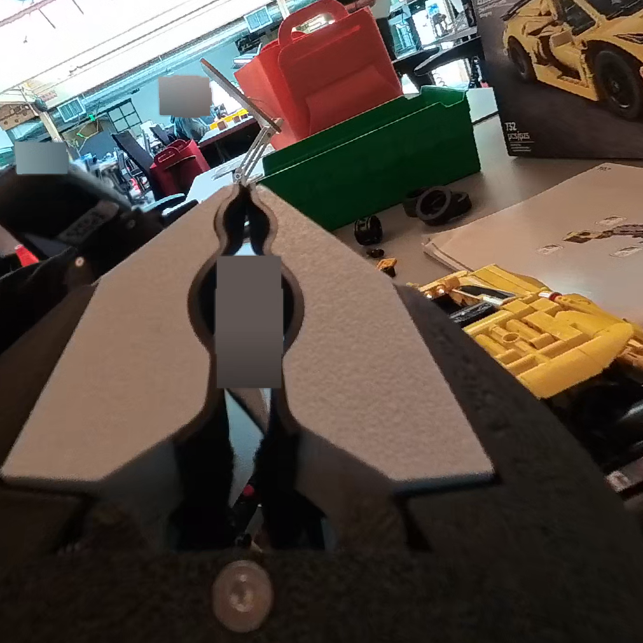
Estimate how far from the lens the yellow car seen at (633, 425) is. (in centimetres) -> 21.3 cm.
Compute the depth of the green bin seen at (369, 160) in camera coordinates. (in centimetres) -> 62.4 cm.
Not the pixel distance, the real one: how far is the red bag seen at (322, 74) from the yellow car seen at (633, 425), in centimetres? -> 107.6 cm.
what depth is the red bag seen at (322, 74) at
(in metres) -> 1.097 m.
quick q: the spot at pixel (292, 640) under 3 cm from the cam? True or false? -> False.
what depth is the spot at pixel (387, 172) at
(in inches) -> 25.0 in.
